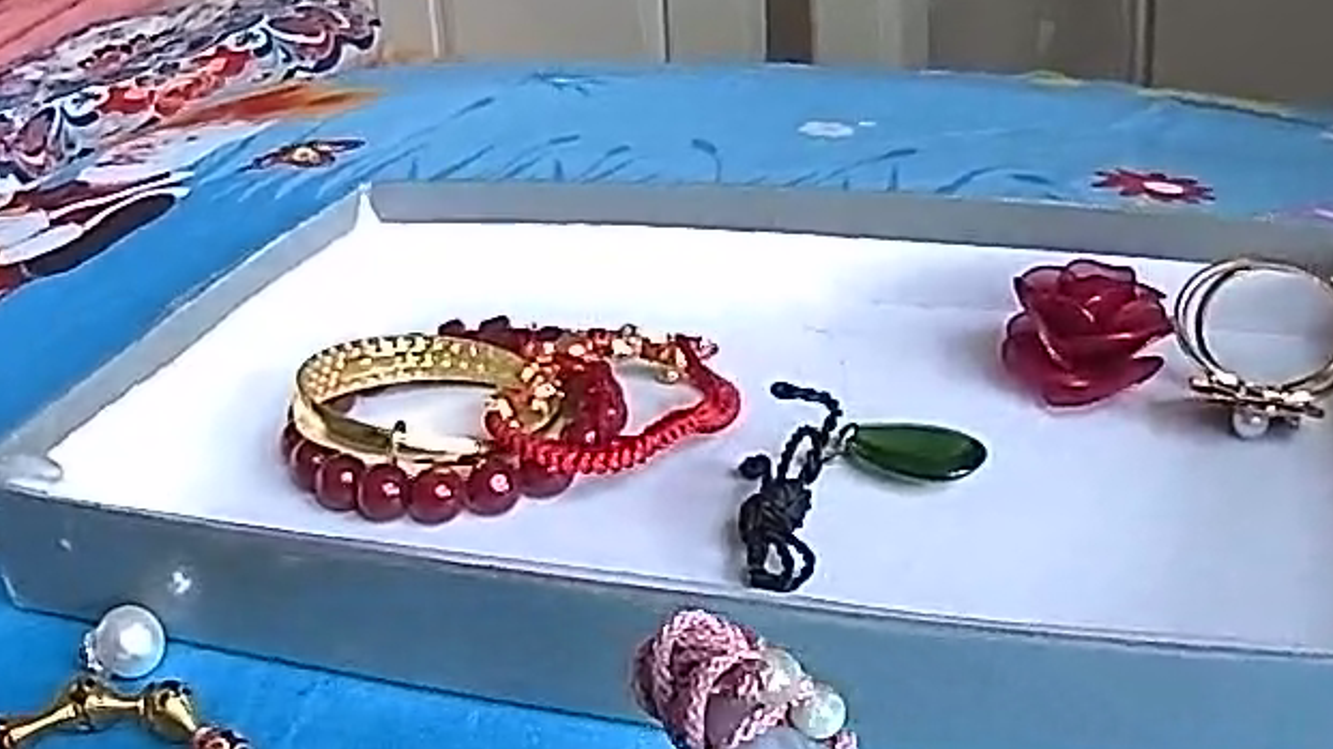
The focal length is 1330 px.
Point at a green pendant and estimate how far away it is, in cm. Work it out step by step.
Position in the image: (889, 447)
Edge pixels: (840, 443), (984, 461)
Size in the image = √((984 - 840)² + (461 - 443)²) = 145 px
Physical size ≈ 3.2 cm
Depth = focal length × physical size / size in the image = 1330 × 3.2 / 145 = 29.4 cm
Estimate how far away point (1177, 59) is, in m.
0.849
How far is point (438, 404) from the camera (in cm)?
31.0
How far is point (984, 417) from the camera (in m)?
0.296
